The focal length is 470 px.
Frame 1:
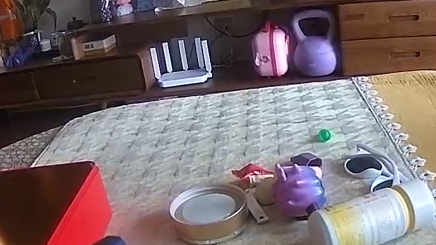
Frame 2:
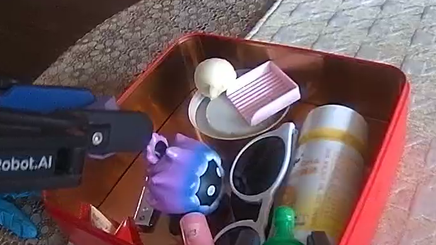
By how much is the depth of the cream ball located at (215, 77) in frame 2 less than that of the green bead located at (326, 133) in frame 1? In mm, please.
266

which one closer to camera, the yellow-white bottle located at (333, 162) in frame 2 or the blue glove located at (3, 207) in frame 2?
yellow-white bottle

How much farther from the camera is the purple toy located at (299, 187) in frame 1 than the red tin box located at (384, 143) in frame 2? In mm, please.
171

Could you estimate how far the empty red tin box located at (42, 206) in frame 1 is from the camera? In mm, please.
494

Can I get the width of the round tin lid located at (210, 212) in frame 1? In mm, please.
75

